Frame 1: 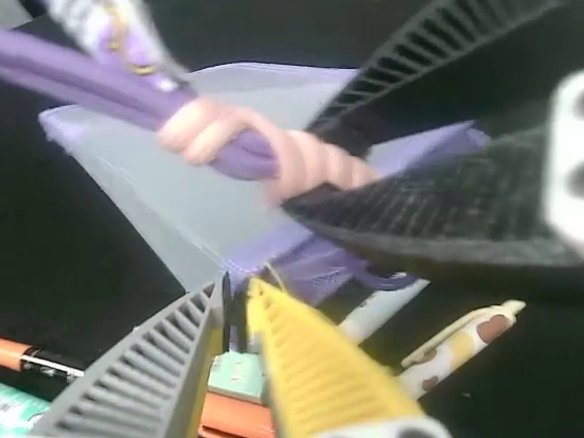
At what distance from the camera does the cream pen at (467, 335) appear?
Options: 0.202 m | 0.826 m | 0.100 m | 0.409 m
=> 0.202 m
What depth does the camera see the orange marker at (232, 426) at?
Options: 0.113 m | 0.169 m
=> 0.169 m
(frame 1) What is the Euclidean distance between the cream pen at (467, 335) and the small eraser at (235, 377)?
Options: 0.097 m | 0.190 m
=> 0.097 m
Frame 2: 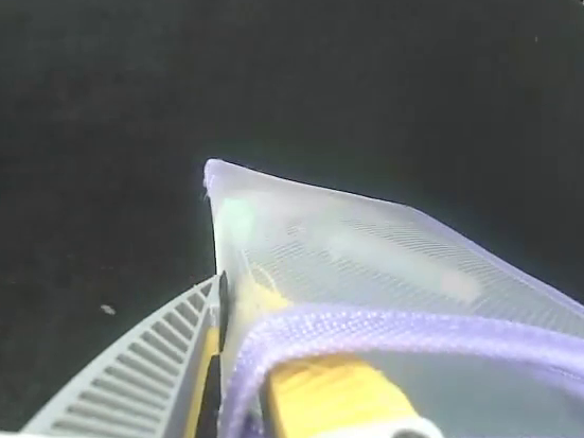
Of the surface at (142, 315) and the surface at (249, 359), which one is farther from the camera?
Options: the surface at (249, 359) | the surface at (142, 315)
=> the surface at (142, 315)
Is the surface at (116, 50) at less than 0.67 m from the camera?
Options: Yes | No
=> Yes
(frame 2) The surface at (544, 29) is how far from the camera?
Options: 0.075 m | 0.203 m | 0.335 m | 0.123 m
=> 0.335 m
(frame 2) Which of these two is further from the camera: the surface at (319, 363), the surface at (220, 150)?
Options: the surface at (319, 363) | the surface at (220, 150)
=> the surface at (220, 150)
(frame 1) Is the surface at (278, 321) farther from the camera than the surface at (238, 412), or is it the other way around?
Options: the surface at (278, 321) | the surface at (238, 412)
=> the surface at (238, 412)
